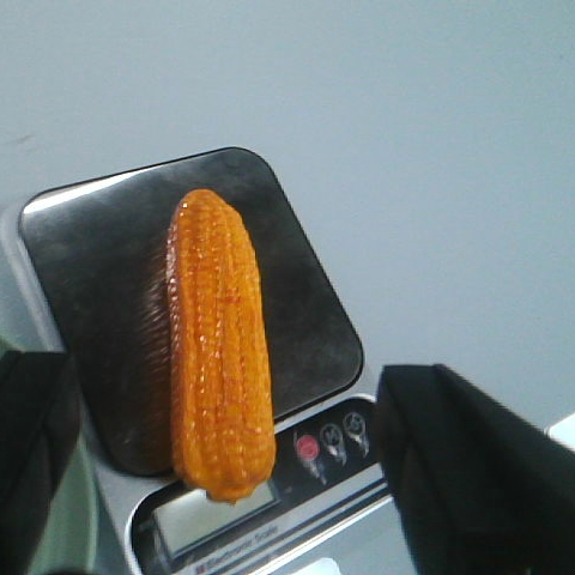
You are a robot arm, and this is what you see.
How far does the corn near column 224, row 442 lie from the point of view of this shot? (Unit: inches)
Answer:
9 in, roughly.
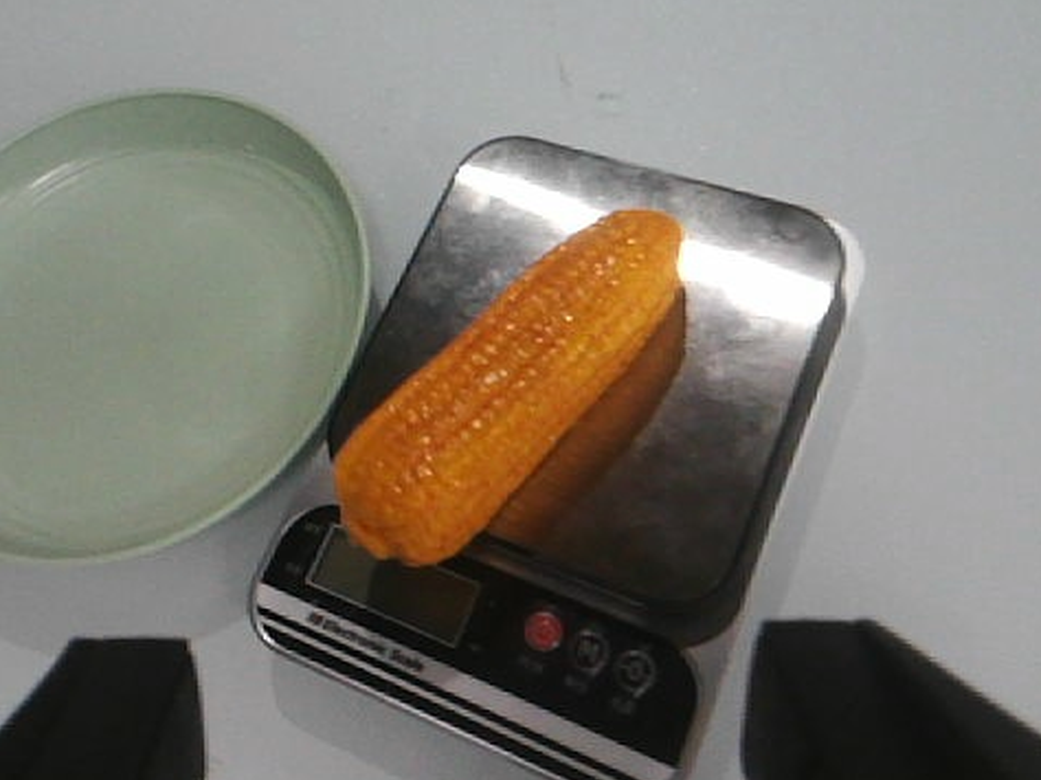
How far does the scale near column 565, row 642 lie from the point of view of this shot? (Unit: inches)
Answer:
13 in, roughly.
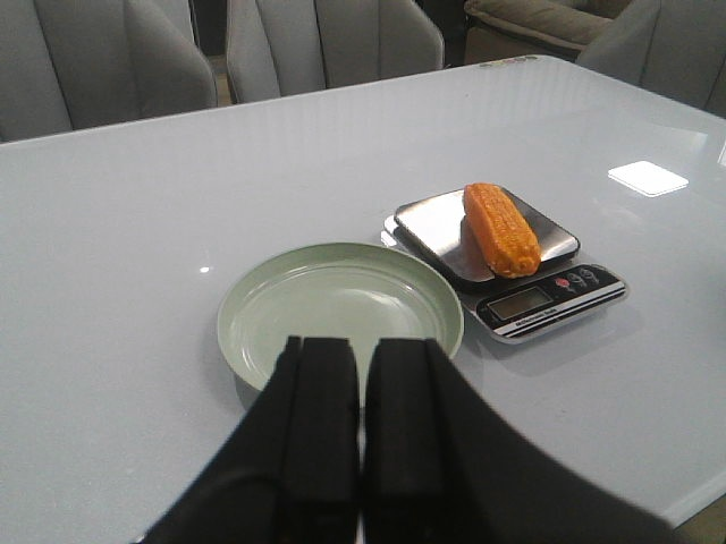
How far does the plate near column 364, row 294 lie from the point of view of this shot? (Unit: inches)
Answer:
20 in, roughly.
